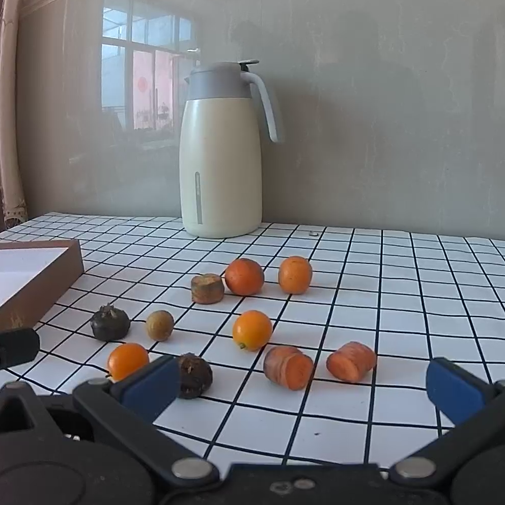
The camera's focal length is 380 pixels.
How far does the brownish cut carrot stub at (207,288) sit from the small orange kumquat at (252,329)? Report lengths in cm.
10.2 cm

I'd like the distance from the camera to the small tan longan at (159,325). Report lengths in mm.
310 mm

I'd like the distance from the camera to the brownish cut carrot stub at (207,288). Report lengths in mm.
381 mm

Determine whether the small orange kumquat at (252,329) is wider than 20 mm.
yes

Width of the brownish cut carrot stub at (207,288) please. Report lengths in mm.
35 mm

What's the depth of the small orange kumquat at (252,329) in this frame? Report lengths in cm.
30.2 cm

